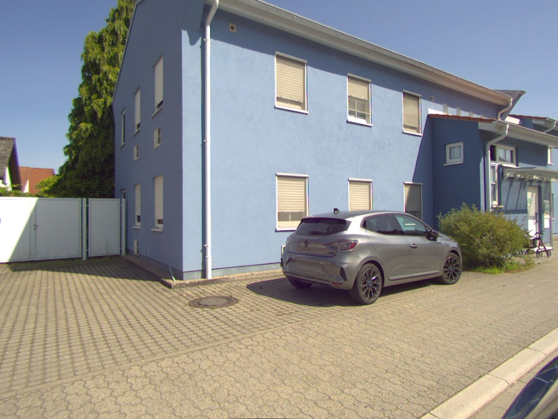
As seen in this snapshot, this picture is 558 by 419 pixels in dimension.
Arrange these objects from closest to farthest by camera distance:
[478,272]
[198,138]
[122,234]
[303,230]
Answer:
[303,230]
[198,138]
[478,272]
[122,234]

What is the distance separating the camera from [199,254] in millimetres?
6941

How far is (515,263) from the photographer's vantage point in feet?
29.7

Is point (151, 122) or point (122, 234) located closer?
point (151, 122)

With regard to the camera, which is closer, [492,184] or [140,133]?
[140,133]

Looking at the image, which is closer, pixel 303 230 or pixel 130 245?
pixel 303 230

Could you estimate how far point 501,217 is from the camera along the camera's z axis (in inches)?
354

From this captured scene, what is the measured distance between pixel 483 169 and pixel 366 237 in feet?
22.3

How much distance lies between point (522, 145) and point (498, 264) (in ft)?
17.3

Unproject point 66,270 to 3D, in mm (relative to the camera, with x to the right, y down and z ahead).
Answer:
(-5210, 1429, 8309)

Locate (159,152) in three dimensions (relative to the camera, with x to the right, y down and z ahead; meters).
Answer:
(-2.85, -1.30, 8.12)

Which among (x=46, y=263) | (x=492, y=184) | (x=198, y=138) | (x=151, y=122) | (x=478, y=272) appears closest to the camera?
(x=198, y=138)

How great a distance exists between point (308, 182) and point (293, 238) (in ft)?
9.46

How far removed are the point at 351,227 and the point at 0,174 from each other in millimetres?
21640

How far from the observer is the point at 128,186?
1134cm

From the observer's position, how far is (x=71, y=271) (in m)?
7.99

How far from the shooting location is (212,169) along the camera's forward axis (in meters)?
7.12

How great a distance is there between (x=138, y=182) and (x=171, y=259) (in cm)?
371

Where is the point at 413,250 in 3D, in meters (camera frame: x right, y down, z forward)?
(2.31, 0.67, 6.09)

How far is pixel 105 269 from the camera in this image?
336 inches

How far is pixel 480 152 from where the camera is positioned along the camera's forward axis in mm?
10375

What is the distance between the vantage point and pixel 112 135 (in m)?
14.3

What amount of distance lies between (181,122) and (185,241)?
7.53ft
